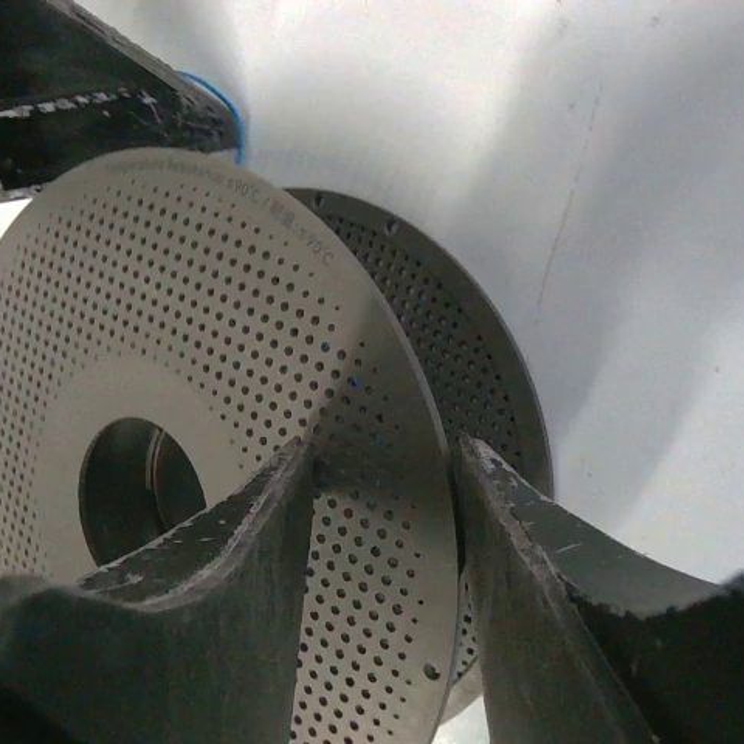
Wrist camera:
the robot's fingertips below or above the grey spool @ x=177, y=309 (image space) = below
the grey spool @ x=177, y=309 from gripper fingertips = 6 cm
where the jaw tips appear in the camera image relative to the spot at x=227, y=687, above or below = above
